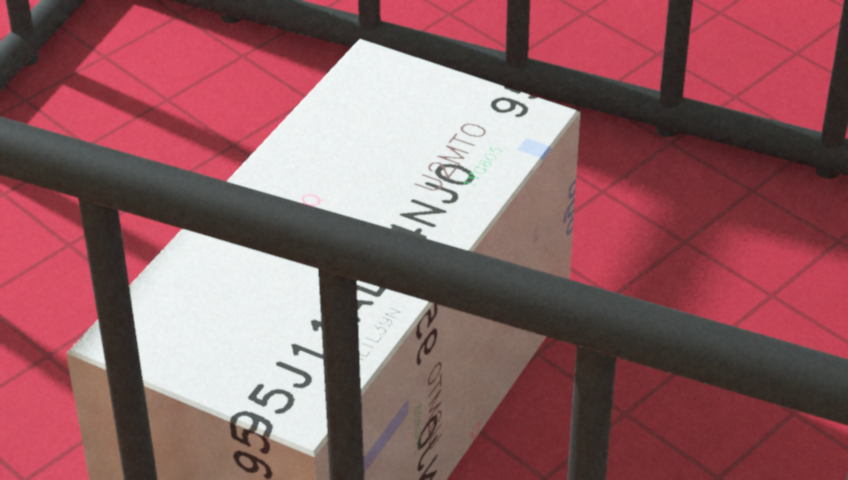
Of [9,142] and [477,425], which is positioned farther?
[477,425]

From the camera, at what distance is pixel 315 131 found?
0.498m

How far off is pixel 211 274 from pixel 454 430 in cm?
7.8

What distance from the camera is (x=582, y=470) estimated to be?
1.190 ft

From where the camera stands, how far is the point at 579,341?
339 mm

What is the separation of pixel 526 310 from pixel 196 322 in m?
0.129

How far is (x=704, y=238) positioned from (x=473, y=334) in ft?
0.365

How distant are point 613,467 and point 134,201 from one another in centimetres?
18.9

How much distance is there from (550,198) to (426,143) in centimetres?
3.6

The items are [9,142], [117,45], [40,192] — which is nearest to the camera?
[9,142]

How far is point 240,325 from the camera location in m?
0.448

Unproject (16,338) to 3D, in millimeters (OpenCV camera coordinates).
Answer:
(-111, 27, 543)

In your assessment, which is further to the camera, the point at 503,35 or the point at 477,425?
the point at 503,35

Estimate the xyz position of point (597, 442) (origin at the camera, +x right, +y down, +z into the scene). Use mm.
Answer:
(31, 36, 357)

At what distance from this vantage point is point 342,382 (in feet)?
1.230

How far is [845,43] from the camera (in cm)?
55.7

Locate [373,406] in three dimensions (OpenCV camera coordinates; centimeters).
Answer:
(-1.1, 3.7, 44.2)

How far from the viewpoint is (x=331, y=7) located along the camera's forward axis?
654mm

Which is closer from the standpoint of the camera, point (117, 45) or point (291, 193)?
point (291, 193)

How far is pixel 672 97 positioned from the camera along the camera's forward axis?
0.594m

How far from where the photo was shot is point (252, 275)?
46.0 cm

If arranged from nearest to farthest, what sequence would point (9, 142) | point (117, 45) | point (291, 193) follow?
point (9, 142)
point (291, 193)
point (117, 45)

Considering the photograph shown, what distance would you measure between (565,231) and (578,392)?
0.178 m
